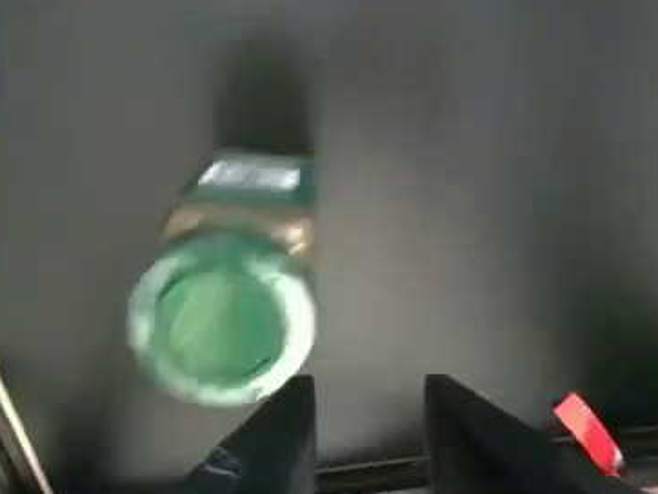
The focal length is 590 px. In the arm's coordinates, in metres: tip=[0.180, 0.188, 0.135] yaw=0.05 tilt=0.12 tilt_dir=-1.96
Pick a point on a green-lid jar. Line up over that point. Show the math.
Green-lid jar: pixel (224, 307)
Where the gripper would land: (372, 192)
Gap right in the image ≈ -0.036 m
Gap up in the image ≈ 0.004 m
Image right, in the arm's axes = (cos(yaw), sin(yaw)) = (cos(0.05), sin(0.05)) = (0.999, 0.050)
Image up, in the arm's axes = (-sin(yaw), cos(yaw)) = (-0.050, 0.999)
Move = gap right · image right + gap up · image up = -0.036 · (0.999, 0.050) + 0.004 · (-0.050, 0.999) = (-0.036, 0.002) m
Goal = tip + move = (0.180, 0.188) + (-0.036, 0.002) = (0.144, 0.190) m
Length of the move = √((-0.036)² + 0.002²) = 0.036 m
Lined up before the move (within 0.02 m)? 0.036 ≥ 0.02, so no
